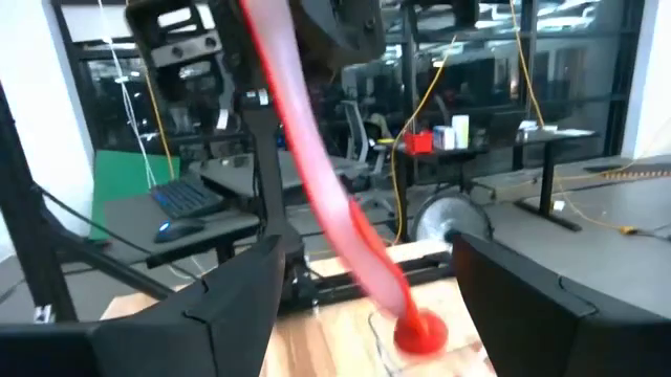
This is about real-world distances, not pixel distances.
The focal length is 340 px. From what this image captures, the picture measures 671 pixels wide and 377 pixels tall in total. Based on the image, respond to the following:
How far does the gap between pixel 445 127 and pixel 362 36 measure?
2288 mm

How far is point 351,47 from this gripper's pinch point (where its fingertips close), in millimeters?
109

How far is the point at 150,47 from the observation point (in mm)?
191

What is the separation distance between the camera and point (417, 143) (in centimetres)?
229.7

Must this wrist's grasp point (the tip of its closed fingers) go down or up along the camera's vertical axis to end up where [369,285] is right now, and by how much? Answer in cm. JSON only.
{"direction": "down", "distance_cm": 2.6}

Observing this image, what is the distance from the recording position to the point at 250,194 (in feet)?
3.197

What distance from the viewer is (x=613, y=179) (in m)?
3.757

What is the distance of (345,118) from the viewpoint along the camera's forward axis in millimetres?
3547

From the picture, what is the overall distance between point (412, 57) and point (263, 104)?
11.207 feet

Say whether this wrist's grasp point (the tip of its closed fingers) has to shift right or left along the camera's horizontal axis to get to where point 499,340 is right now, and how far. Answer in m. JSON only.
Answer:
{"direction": "right", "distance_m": 0.027}

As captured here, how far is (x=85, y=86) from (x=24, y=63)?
1.671 ft

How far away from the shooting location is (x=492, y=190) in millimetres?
3645

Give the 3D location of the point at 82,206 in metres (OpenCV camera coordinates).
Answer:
(-2.294, 0.166, 2.969)

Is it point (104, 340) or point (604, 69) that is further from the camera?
point (604, 69)

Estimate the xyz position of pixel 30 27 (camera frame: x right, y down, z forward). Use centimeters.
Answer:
(-247.6, -127.3, 268.2)

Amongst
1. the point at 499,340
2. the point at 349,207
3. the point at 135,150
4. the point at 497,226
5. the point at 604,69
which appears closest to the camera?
the point at 499,340

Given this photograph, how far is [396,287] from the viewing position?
0.157 m

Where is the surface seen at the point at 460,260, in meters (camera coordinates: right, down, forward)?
(0.035, 0.021, 0.101)

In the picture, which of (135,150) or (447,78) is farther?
(447,78)

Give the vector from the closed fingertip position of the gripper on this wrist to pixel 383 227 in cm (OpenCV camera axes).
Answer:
(35.9, 34.2, 298.5)

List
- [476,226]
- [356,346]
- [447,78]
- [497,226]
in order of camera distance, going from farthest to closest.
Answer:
[447,78], [497,226], [476,226], [356,346]

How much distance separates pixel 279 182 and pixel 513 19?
419.2 cm

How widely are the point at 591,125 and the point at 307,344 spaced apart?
500.1 cm

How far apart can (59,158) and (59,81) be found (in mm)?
676

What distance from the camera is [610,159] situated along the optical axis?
4.364 m

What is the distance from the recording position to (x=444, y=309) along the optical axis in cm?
62.2

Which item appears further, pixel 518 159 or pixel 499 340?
pixel 518 159
